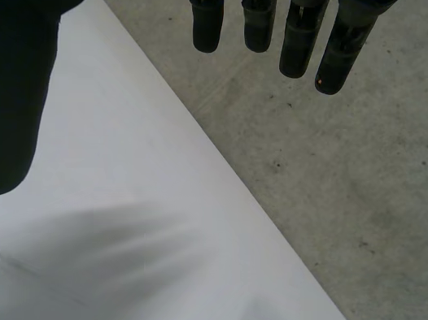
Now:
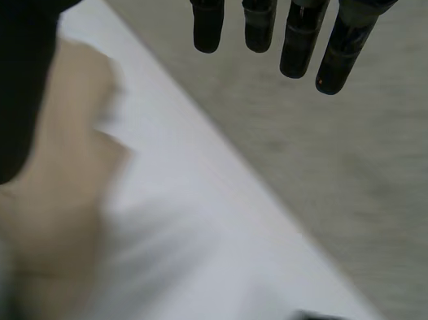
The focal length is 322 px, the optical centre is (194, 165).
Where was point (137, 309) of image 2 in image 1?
[126, 310]
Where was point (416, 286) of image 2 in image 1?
out of view
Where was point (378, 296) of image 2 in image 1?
out of view
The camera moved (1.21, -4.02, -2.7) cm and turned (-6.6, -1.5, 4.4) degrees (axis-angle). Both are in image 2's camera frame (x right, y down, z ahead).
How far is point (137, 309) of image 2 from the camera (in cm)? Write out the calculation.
Match in image 1: (126, 310)
Lens distortion: small
With the camera's turn undone = (126, 310) rotated by (6.6, 1.5, -4.4) degrees = (147, 271)
Parallax in y = 271 - 309 = -38 px
Pixels from centre = 271 - 165 = 106 px
Depth = (focal length × move down - pixels from centre × move ahead) / parallax = (322 × (-4.02) - 106 × (-2.7)) / (-38) = (-1294.44 - (-286.2)) / (-38) = -1008.24 / (-38) = 26.5 cm
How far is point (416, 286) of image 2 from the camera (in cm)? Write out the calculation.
Match in image 1: out of view, so can't triangulate
Depth ≈ 55.5 cm
